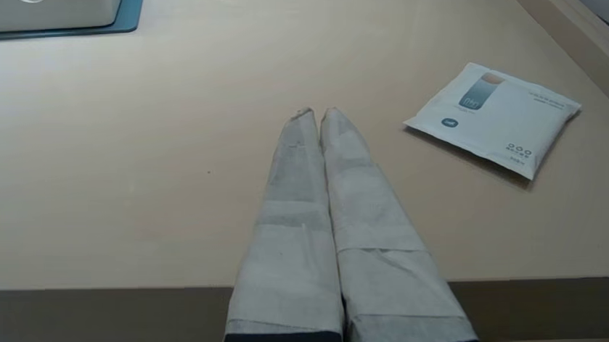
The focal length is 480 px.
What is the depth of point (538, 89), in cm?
41.0
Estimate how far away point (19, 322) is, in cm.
29.7
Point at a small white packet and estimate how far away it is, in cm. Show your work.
Location: (495, 114)
Opposite edges: (440, 91), (553, 140)
Span in the image = √((553 − 440)² + (140 − 91)²) = 123 px
Physical span ≈ 9.5 cm
Distance = focal length × physical span / span in the image = 480 × 9.5 / 123 = 37.1 cm
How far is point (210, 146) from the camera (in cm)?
36.1
